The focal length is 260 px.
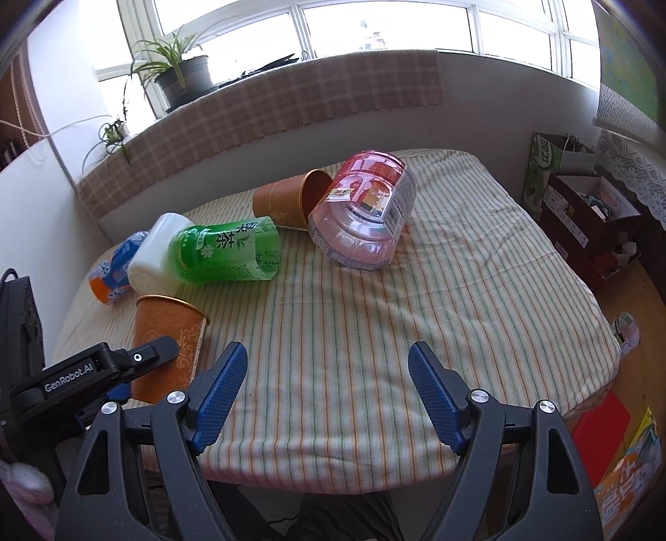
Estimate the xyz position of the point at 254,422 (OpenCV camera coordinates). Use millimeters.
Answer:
(-54, 105, 160)

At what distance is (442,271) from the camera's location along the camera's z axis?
20.9 cm

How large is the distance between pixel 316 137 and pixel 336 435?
480 mm

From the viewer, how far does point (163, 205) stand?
0.503 meters

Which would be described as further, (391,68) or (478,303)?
(391,68)

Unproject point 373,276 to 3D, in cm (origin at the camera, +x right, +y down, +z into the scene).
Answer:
(4.0, -0.1, 22.7)

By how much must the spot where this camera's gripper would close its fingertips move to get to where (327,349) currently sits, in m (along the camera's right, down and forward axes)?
(-0.002, 0.018, 0.060)

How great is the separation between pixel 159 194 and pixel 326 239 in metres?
0.496

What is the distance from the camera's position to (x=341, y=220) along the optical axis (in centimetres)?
20.0

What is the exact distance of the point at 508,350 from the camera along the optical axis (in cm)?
14.9

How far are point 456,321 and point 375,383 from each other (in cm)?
7.7

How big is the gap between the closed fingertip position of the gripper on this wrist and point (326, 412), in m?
0.061

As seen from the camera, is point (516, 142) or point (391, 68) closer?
point (391, 68)

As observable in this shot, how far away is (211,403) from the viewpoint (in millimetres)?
72

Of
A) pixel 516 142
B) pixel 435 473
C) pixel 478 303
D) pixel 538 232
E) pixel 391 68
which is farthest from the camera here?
pixel 516 142

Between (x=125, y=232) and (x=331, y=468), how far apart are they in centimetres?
73.3

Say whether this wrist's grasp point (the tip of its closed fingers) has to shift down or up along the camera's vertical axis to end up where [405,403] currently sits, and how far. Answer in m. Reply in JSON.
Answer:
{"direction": "down", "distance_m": 0.046}

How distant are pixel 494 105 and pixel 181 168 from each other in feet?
2.306

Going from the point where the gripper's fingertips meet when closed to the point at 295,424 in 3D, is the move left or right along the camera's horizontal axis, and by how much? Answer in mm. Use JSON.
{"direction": "left", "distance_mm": 24}

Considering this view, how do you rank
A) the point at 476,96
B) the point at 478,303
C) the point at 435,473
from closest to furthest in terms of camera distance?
the point at 435,473 → the point at 478,303 → the point at 476,96

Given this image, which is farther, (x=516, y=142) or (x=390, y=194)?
(x=516, y=142)

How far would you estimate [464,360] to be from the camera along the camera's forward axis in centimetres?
15.6

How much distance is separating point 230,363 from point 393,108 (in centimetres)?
50.5

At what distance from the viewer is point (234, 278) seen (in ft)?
0.785

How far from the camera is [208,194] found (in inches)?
19.79

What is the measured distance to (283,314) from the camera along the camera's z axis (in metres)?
0.220

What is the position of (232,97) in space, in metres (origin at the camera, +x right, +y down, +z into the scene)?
(-0.177, -0.334, 0.365)
